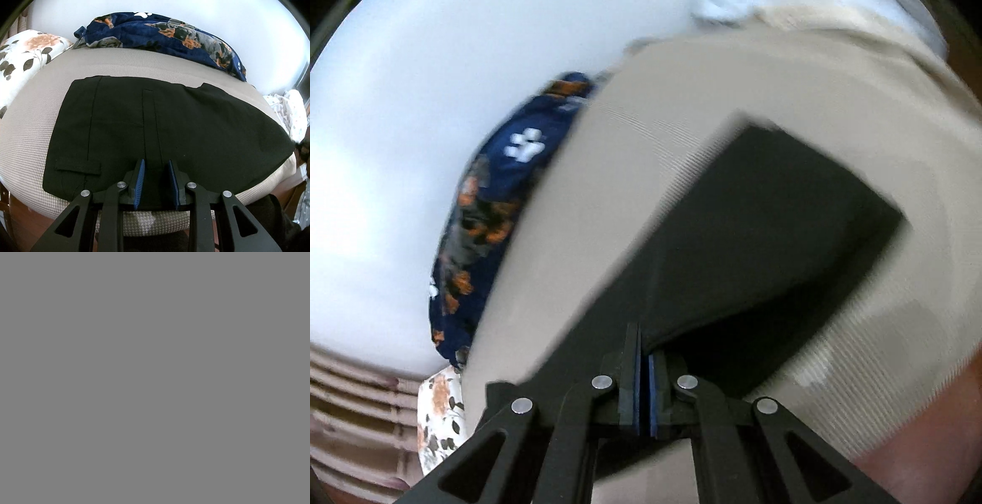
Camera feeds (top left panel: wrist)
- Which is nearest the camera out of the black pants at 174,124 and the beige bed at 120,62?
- The black pants.
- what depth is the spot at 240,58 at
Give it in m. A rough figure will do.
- About 0.51 metres.
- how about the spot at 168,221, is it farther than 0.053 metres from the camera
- Yes.
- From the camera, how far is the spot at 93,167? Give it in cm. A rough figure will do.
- About 10 centimetres.
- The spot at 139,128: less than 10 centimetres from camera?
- No.
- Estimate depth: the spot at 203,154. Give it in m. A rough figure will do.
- About 0.14 metres.
